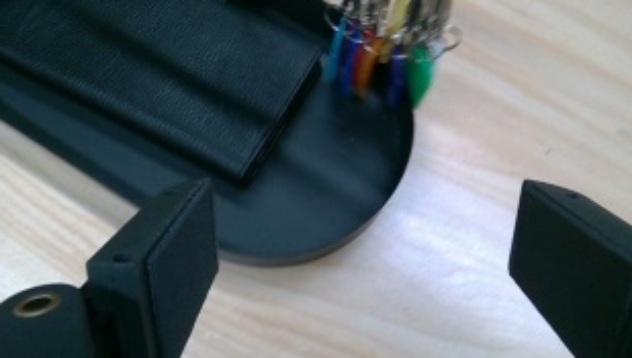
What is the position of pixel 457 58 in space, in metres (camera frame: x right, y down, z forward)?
(0.092, -0.078, 0.289)

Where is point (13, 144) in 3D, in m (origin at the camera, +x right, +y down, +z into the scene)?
(-0.168, -0.019, 0.251)

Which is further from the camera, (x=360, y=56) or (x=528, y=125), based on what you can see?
(x=528, y=125)

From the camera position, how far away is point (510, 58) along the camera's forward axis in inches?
11.46

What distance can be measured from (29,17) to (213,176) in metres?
0.151

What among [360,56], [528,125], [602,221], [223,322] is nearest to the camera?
[602,221]

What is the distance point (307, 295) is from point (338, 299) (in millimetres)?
16

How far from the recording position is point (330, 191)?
0.814ft

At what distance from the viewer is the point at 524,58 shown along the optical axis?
11.48 inches

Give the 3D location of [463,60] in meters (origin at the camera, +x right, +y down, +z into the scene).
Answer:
(0.096, -0.077, 0.288)

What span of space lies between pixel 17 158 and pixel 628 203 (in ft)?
1.155

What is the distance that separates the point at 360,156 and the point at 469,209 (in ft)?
0.226

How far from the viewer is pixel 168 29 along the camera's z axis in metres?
0.278

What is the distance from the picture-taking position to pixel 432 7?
22.3cm

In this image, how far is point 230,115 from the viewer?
0.249 meters

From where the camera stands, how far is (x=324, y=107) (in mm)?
268

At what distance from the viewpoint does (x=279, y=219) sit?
0.241m

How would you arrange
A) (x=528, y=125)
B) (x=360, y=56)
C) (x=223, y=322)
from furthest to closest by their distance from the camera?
(x=528, y=125) → (x=360, y=56) → (x=223, y=322)

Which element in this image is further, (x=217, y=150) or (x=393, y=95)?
(x=393, y=95)

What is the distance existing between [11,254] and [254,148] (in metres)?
0.135

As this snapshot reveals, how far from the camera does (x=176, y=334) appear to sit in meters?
0.079

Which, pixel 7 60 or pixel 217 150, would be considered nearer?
pixel 217 150

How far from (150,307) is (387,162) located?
20.0 centimetres
